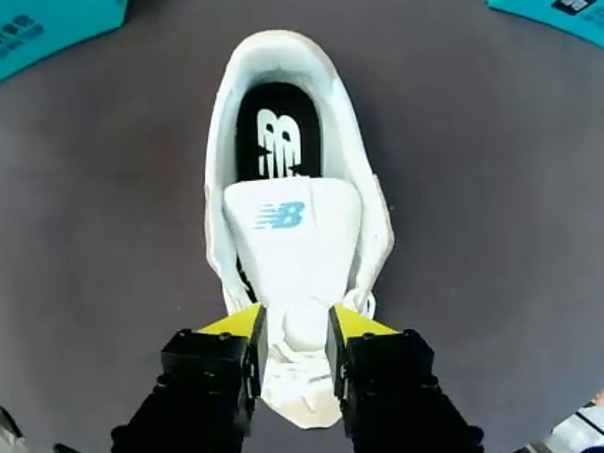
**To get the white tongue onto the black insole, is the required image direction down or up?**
up

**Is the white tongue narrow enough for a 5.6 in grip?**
yes

